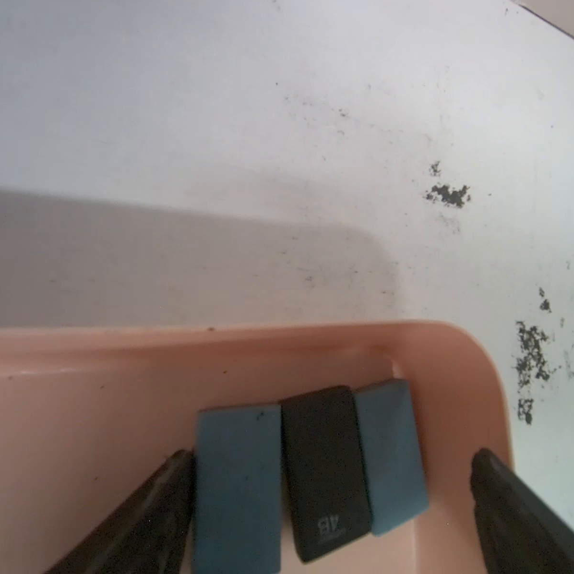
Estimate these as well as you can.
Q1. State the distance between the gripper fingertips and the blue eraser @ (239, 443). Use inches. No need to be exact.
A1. Around 1 in to the blue eraser @ (239, 443).

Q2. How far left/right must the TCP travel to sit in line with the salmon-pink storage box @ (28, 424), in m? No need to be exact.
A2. Approximately 0.08 m to the left.

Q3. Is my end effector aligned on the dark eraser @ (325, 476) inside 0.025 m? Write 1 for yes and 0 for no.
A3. 1

